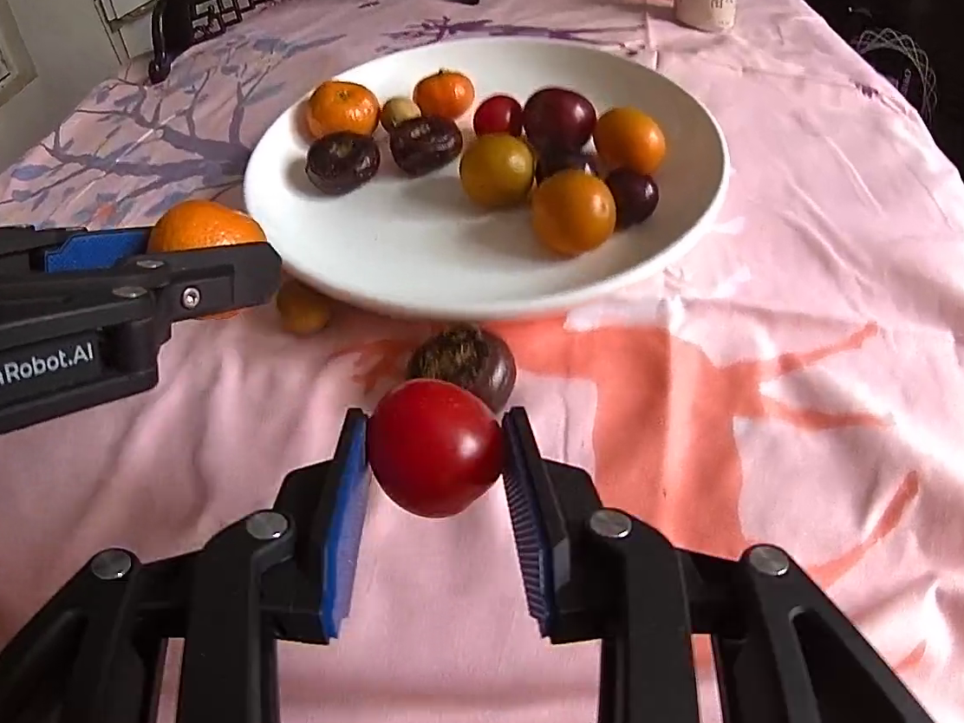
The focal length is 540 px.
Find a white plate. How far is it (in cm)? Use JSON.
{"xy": [401, 245], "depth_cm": 25.5}
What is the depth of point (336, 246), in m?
0.26
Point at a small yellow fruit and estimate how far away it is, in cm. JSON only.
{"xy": [305, 312], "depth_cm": 22.2}
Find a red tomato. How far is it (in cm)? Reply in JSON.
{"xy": [435, 445], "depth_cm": 10.7}
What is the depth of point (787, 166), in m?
0.27
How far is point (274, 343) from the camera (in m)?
0.23
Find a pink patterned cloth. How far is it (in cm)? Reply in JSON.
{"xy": [835, 382], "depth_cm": 17.2}
